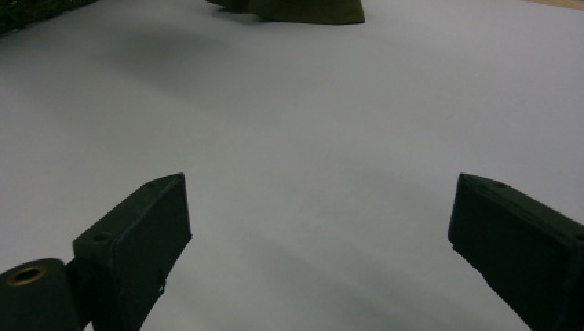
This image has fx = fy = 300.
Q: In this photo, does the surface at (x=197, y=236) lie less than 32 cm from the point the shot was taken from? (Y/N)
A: Y
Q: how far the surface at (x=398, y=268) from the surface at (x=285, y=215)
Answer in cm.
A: Around 5.6 cm, point to point.
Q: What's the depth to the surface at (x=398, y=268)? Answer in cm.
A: About 12.8 cm.
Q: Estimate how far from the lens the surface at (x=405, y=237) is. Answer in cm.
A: I'd estimate 13.8 cm.
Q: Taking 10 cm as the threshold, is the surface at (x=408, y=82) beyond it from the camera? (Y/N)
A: Y
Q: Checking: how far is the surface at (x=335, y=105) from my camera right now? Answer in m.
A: Looks like 0.201 m.
